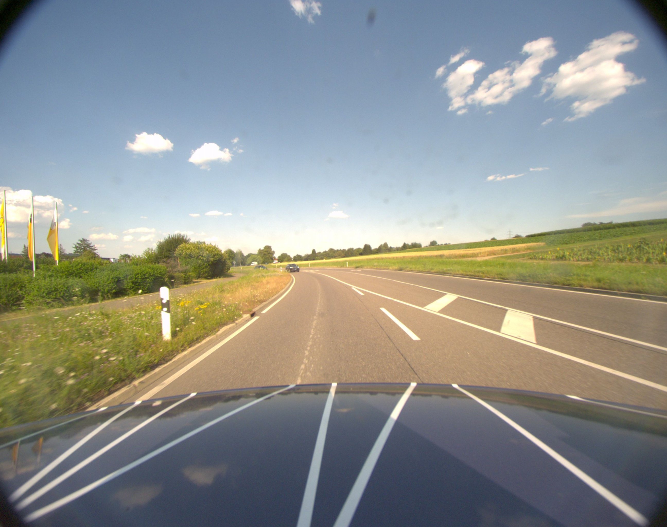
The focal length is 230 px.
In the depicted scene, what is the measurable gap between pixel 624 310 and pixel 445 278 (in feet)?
33.4

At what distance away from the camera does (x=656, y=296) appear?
661 centimetres

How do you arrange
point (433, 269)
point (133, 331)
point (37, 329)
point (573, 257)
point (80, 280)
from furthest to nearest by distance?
1. point (573, 257)
2. point (433, 269)
3. point (80, 280)
4. point (37, 329)
5. point (133, 331)

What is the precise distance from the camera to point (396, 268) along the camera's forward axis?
27.3 metres

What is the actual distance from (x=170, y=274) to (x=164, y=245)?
134ft

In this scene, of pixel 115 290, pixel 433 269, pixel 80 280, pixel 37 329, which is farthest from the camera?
pixel 433 269

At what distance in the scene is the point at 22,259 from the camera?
45513 mm

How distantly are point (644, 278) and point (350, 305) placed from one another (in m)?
11.3

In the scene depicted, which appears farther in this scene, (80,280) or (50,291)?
(80,280)

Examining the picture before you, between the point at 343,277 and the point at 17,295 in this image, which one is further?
the point at 343,277

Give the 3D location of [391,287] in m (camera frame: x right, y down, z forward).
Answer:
(3.21, 1.20, 13.22)

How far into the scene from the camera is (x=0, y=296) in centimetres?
875

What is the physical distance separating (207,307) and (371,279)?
1350 cm

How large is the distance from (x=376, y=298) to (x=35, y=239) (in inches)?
1363

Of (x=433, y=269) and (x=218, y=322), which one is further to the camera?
(x=433, y=269)

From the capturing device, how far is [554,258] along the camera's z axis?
2218 centimetres

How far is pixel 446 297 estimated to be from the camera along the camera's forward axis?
9151mm

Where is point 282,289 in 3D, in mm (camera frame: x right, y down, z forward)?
(-3050, 1384, 13802)

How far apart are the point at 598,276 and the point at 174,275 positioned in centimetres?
2460

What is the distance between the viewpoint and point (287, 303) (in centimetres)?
993

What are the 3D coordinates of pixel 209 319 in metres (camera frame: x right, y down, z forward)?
(-3.47, 1.48, 6.47)

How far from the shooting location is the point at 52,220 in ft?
83.0

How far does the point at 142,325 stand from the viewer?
525 centimetres
